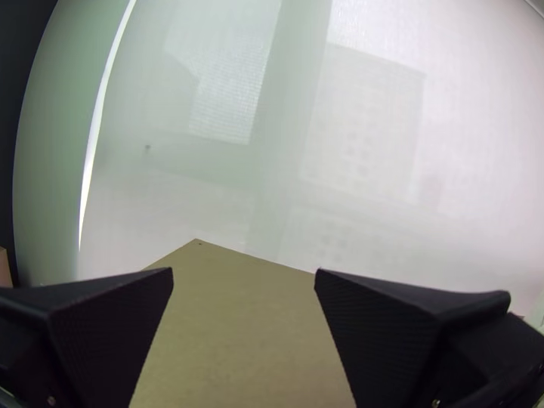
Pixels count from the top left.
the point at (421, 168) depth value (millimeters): 535
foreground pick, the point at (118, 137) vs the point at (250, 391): point at (250, 391)
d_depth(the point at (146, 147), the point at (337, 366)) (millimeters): 339
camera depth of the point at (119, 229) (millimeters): 638
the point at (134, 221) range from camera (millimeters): 628
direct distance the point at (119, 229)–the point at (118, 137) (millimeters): 261
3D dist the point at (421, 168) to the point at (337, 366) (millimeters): 468
